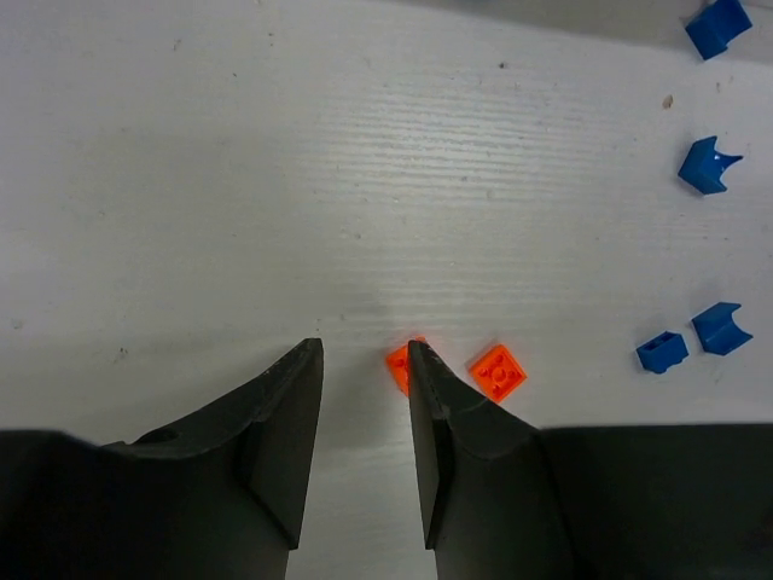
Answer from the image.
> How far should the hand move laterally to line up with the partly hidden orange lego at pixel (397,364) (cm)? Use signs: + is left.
-0.9
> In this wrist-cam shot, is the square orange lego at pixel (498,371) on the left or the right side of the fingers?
right
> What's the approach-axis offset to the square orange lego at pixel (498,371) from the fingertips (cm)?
0.7
